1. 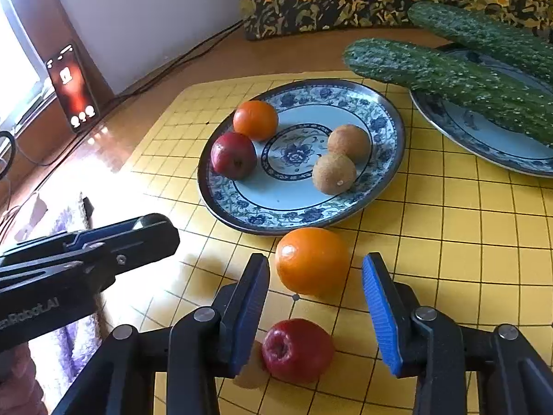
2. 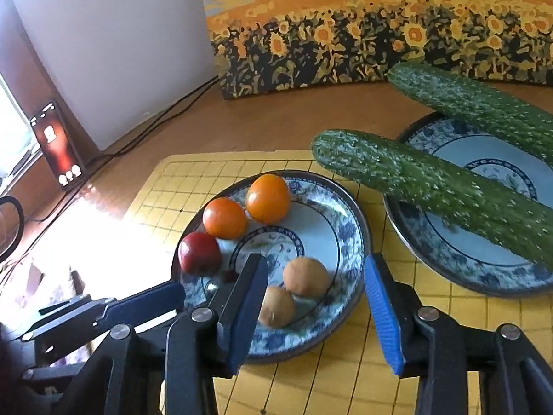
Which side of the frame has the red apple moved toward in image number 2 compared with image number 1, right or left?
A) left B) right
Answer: A
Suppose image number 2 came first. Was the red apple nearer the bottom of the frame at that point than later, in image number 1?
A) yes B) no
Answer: B
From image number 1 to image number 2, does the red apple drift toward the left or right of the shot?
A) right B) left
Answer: B
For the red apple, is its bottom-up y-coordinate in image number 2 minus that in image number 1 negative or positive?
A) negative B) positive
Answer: B
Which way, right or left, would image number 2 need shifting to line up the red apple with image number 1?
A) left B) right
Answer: B
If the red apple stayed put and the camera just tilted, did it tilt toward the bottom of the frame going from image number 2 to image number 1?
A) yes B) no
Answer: B
